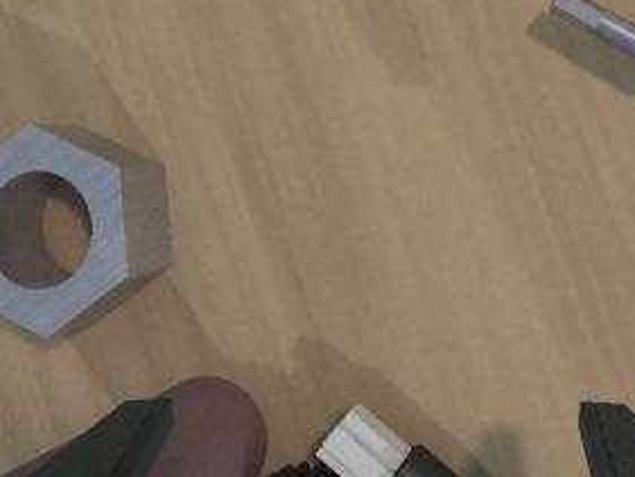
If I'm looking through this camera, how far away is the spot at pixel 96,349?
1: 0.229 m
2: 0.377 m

1

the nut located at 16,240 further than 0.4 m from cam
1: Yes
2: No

2

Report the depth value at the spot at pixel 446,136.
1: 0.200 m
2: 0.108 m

1

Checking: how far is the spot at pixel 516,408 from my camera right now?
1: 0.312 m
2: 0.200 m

2

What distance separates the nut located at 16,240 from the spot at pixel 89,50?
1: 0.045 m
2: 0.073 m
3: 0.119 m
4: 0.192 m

1

